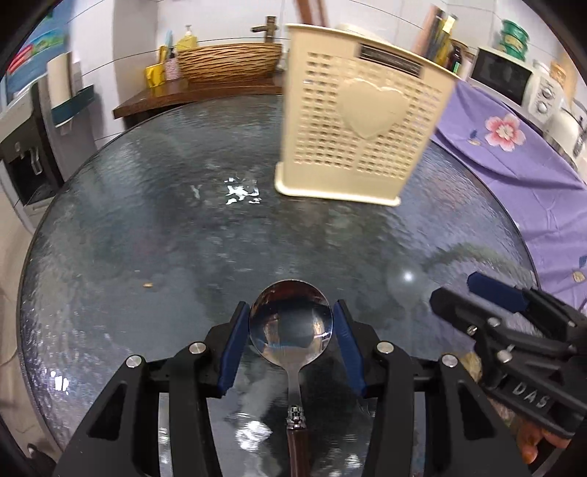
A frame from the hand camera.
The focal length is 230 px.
distance the steel spoon at <291, 325> and the cream perforated utensil holder at <358, 117>
15.4 cm

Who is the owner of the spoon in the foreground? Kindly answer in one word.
Unknown

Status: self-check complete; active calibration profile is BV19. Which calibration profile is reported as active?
The active calibration profile is BV19.

The woven basket at <228, 61>: how much farther than the steel spoon at <291, 325>?
37.3 cm

Camera-to-point at <162, 247> range?
16.3 cm

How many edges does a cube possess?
Twelve edges

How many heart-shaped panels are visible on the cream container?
One heart-shaped panel is visible on the cream container.

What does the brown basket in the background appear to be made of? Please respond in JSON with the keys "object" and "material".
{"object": "brown basket", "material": "wicker"}

